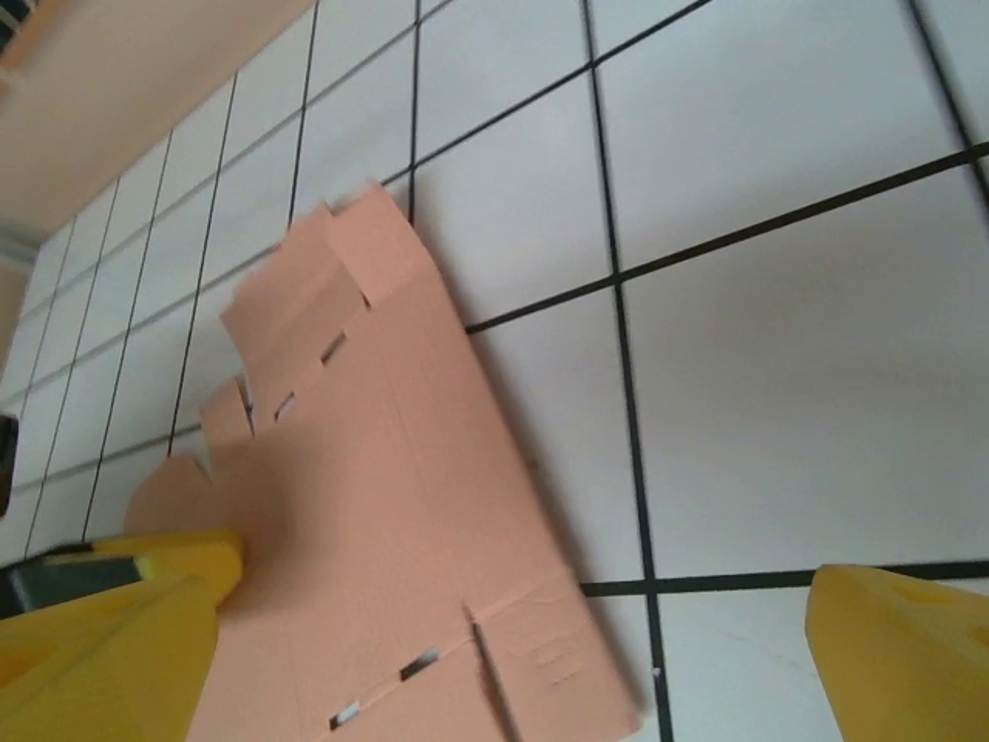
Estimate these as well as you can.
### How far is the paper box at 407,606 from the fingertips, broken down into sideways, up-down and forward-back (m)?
Left by 0.034 m / down by 0.099 m / forward by 0.091 m.

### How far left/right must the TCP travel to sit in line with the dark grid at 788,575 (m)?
Right by 0.072 m.

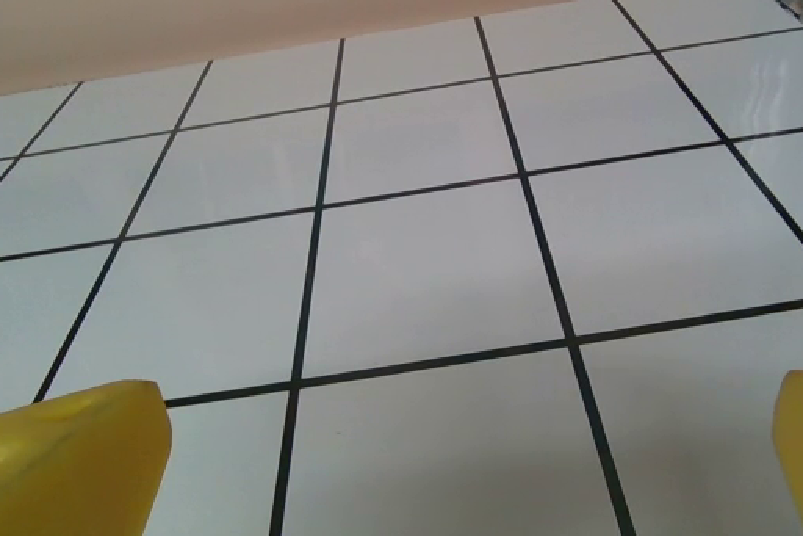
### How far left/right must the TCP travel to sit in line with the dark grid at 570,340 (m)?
Right by 0.039 m.

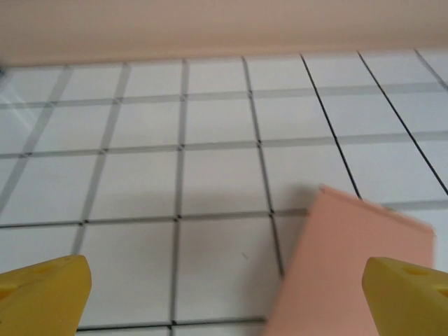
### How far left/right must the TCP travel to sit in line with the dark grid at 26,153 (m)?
Left by 0.256 m.

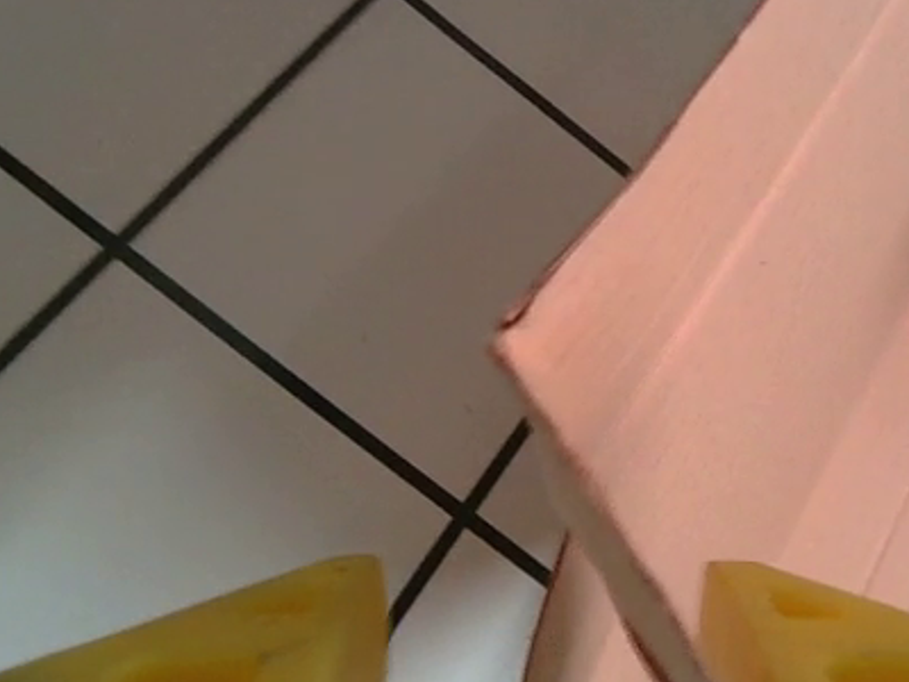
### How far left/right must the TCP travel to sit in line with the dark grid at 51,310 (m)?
Left by 0.106 m.

